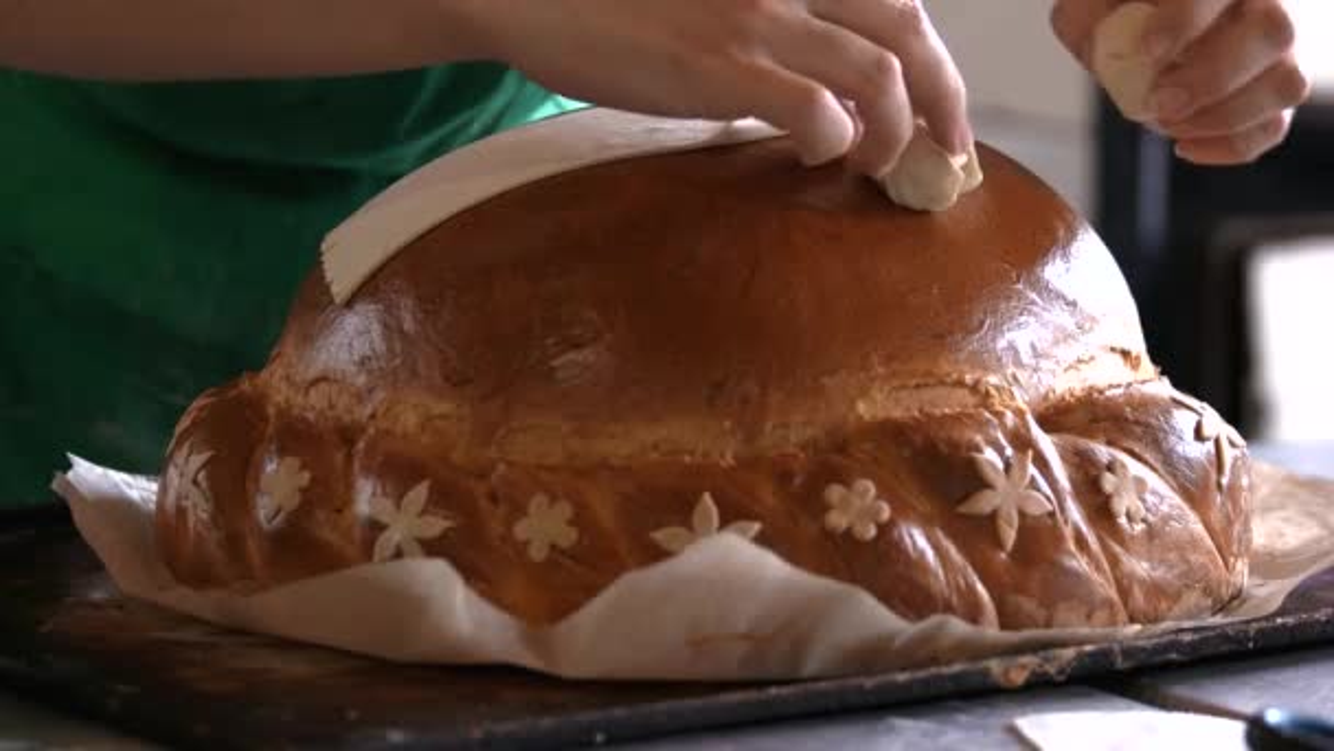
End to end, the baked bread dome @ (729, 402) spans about 1.2 ft.
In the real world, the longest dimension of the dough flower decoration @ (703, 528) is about 0.1 ft.
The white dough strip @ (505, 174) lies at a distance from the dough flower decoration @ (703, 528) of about 0.5 ft.
